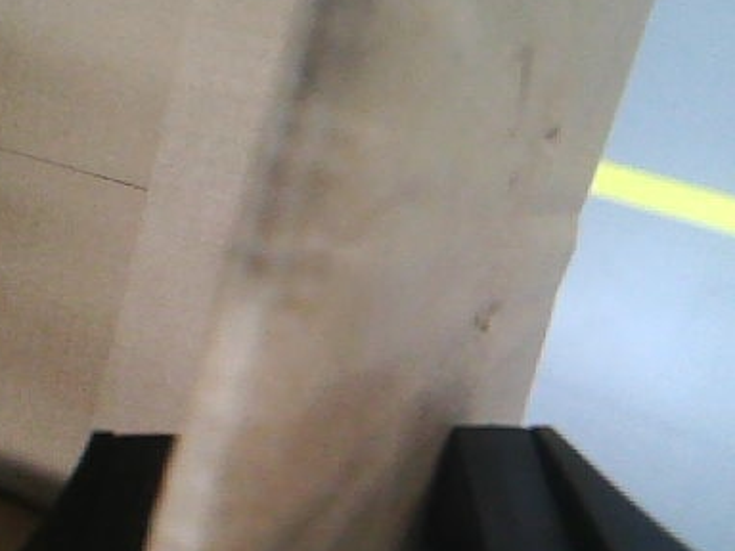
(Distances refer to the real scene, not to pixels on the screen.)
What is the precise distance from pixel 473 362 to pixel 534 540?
0.04 m

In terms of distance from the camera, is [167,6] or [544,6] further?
[167,6]

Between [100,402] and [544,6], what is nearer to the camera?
[544,6]

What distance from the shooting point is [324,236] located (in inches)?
2.80

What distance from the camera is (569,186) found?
0.19 m

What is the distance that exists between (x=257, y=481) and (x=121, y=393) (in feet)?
0.92

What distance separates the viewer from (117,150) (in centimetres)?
33.3

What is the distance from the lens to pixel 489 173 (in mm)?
115

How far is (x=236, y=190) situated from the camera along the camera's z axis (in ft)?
1.03

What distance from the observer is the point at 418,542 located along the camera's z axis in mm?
108

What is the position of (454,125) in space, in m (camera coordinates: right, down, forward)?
(0.009, -0.015, 0.094)

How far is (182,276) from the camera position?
0.33 metres

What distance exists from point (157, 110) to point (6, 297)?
0.306 feet

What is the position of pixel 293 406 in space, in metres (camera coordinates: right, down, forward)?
(-0.006, 0.010, 0.071)

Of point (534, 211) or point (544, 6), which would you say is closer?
point (544, 6)

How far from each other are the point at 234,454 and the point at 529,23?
69 mm

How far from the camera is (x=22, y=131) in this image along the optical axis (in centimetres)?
34.3

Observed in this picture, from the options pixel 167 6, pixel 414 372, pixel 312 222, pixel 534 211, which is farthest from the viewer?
pixel 167 6

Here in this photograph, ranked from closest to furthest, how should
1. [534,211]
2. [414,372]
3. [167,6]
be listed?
[414,372] < [534,211] < [167,6]

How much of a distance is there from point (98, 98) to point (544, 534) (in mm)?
281

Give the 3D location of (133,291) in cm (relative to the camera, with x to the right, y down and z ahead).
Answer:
(-8.3, 0.6, 33.3)

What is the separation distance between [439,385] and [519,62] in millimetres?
40

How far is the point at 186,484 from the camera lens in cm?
6.6
